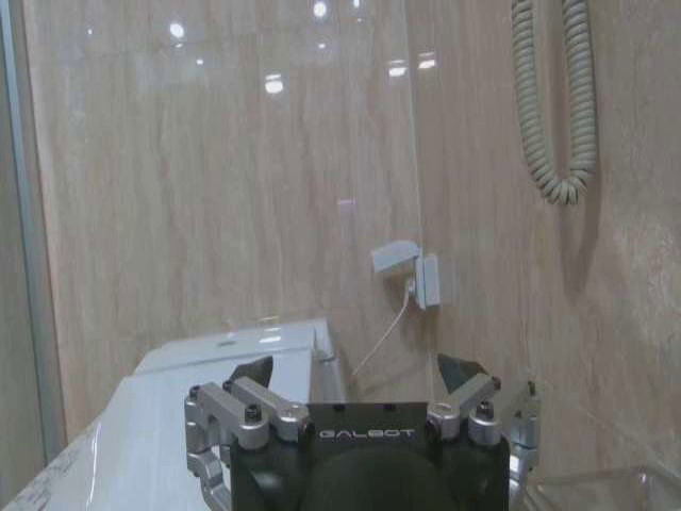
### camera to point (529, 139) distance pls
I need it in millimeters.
301 mm

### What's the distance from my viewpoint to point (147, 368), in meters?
0.703 m

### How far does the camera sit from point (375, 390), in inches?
37.9 in

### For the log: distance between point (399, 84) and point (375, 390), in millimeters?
656 mm

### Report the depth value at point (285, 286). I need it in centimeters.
99.4 cm

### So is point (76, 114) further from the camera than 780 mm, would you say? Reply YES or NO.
YES

